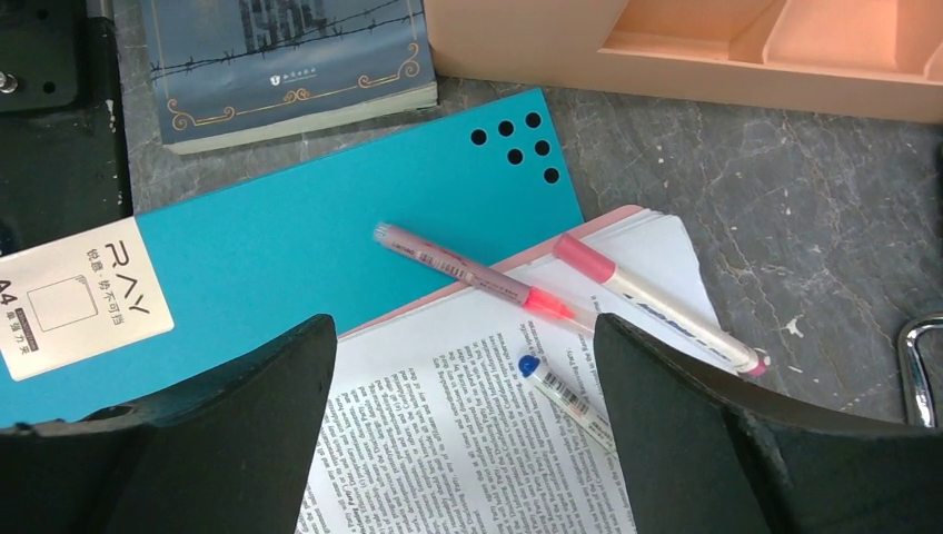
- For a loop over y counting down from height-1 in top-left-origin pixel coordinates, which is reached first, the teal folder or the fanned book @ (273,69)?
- The teal folder
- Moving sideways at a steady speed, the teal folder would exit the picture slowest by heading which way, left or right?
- Right
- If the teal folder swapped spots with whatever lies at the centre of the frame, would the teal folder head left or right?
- Right
